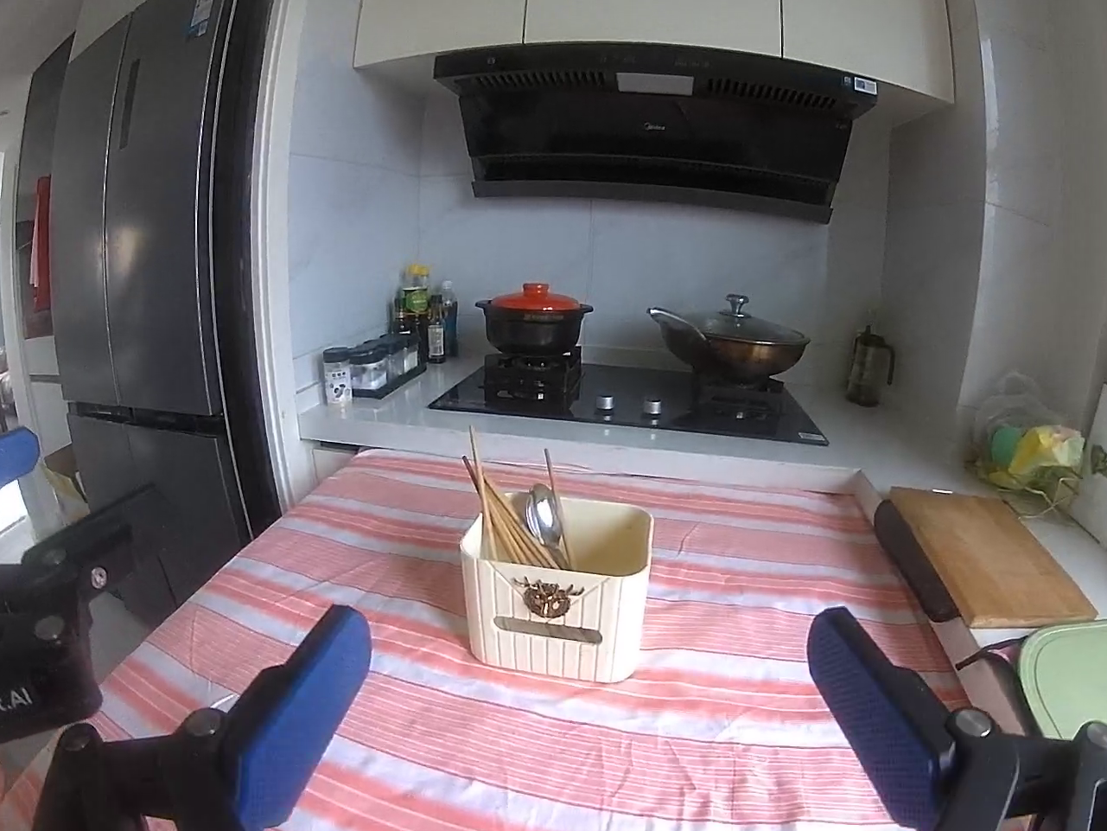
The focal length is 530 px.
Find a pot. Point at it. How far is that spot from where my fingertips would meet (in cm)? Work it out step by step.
Where the fingertips would meet: pixel (591, 597), depth ≈ 12.9 cm
Pot: pixel (531, 322), depth ≈ 103.7 cm
Ahead = object depth − fingertip depth = 103.7 − 12.9 = 90.8 cm
Right of the fingertips ≈ -11.0 cm
Down from the fingertips ≈ -29.2 cm
Straight-line distance = √(ahead² + right² + down²) = √(90.8² + (-11.0)² + (-29.2)²) = 96.0 cm
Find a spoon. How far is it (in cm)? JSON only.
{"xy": [541, 507], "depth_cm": 50.8}
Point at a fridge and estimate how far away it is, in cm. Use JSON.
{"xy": [152, 237], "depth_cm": 76.0}
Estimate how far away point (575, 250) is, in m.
1.29
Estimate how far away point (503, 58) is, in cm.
81.2
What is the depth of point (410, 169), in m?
1.20
